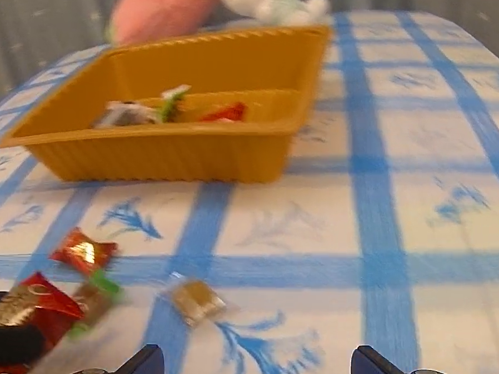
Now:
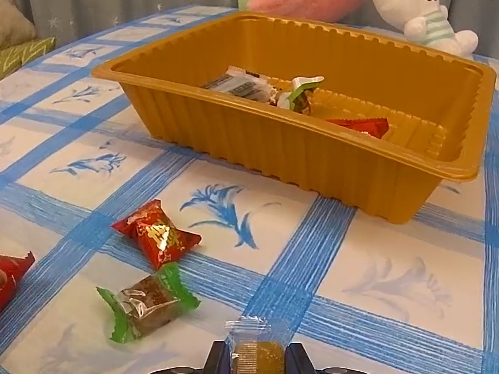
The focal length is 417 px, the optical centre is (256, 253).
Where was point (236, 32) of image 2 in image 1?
[107, 70]
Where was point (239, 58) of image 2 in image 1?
[116, 91]
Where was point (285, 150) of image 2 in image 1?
[163, 155]
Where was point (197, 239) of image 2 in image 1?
[114, 245]
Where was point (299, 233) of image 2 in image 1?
[193, 215]
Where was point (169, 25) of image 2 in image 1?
[54, 79]
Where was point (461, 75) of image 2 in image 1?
[304, 41]
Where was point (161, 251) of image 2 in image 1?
[89, 263]
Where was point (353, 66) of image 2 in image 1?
[212, 66]
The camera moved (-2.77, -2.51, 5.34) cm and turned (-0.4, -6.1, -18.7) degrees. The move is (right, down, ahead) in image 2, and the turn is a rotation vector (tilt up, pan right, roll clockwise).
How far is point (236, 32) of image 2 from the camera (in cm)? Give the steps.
Match in image 1: (107, 70)
Lens distortion: too large to triangulate
Estimated depth ≈ 38.5 cm
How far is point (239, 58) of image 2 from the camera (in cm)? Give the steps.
Match in image 1: (116, 91)
Lens distortion: too large to triangulate
Estimated depth ≈ 39.9 cm
